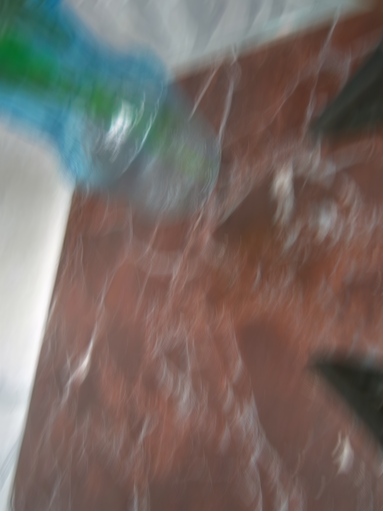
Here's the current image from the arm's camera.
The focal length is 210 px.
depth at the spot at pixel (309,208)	206 mm
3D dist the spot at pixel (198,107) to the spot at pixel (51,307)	373 mm
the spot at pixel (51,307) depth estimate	366 mm
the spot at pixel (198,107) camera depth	281 mm
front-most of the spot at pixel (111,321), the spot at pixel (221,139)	the spot at pixel (221,139)
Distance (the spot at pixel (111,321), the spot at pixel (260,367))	189 mm
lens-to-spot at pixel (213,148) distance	237 mm
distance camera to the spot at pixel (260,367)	209 mm
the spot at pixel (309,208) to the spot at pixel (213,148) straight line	116 mm
